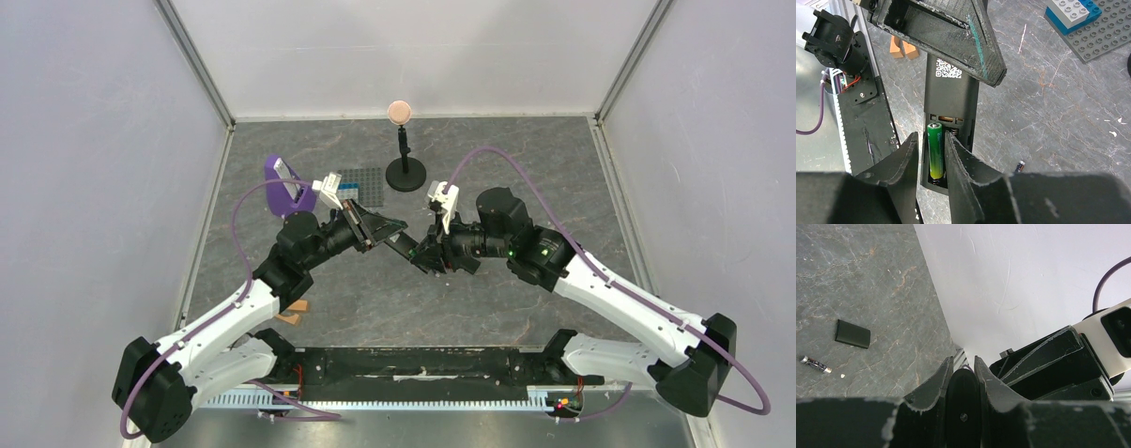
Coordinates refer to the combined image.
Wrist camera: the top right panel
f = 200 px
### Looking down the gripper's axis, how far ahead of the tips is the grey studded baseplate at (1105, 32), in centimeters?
Looks like 26 cm.

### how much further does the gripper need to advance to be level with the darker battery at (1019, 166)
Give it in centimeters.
It's 6 cm.

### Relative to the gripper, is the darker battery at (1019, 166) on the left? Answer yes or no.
no

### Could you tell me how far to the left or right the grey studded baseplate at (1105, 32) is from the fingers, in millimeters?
From here, 313 mm to the right.

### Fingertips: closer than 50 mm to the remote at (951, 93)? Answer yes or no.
yes

